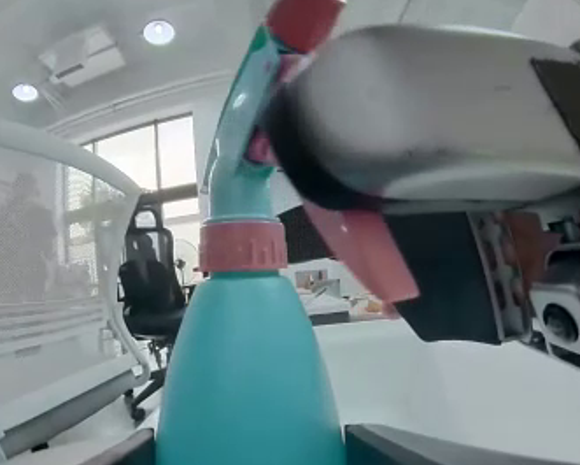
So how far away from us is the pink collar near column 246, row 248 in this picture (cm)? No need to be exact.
Roughly 10 centimetres
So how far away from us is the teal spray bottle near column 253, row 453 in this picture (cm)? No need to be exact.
Roughly 6 centimetres
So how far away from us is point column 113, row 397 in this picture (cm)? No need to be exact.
Roughly 41 centimetres
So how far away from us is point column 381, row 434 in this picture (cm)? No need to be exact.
Roughly 8 centimetres
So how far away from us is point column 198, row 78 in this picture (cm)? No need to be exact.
Roughly 428 centimetres
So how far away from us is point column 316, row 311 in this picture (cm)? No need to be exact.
Roughly 102 centimetres
